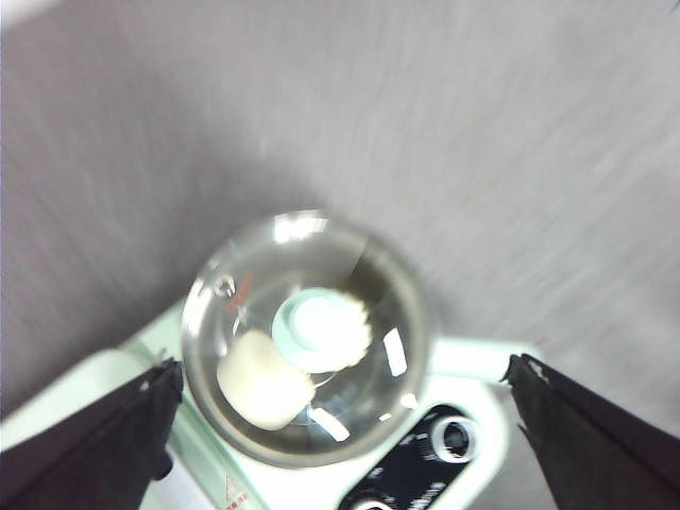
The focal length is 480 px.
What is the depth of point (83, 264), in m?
0.432
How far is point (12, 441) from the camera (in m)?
0.307
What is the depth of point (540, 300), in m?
0.479
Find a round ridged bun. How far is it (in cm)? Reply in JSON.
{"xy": [324, 333], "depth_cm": 25.7}
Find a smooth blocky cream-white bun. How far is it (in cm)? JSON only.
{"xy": [261, 379], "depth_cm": 30.3}
